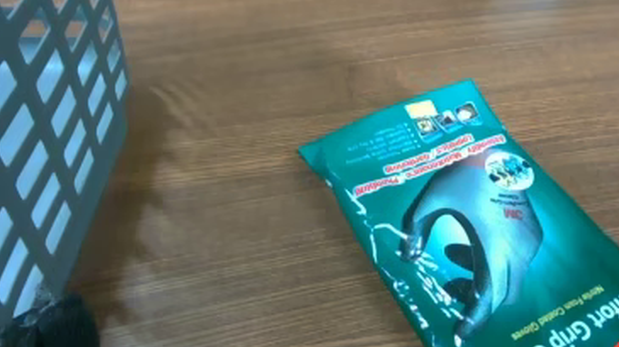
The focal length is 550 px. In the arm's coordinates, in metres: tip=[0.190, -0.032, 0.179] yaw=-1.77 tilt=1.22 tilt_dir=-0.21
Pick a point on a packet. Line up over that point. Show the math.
Packet: at (533, 305)
Spot straight below the gripper: below the picture
Offset right in the picture ≈ 0.088 m
Offset up in the picture ≈ 0.091 m
Picture right, in the arm's axes = (cos(yaw), sin(yaw)) = (cos(-1.77), sin(-1.77)) = (-0.198, -0.980)
Picture up, in the arm's axes = (-sin(yaw), cos(yaw)) = (0.980, -0.198)
Move = offset right × picture right + offset up × picture up = 0.088 × (-0.198, -0.980) + 0.091 × (0.980, -0.198) = (0.072, -0.104) m
New position = tip + move = (0.190, -0.032) + (0.072, -0.104) = (0.262, -0.136) m
Distance to move = √(0.072² + (-0.104)²) = 0.126 m
Lined up to begin with (within 0.02 m)? 0.126 ≥ 0.02, so no
